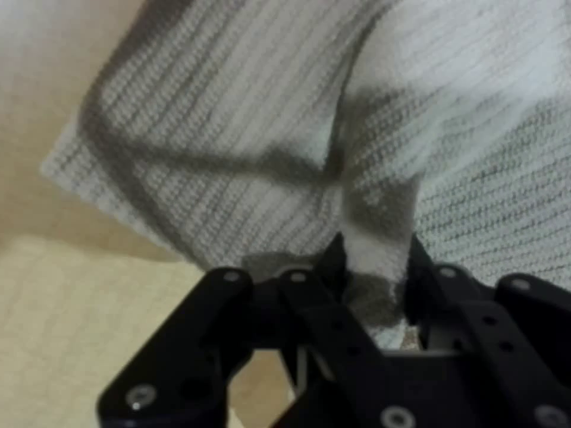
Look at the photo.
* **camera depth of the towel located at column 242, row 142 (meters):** 0.148
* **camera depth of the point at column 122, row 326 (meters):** 0.171
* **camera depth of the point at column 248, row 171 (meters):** 0.152
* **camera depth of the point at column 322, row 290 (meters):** 0.119
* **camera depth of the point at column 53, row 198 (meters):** 0.152
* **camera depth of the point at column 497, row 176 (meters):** 0.164
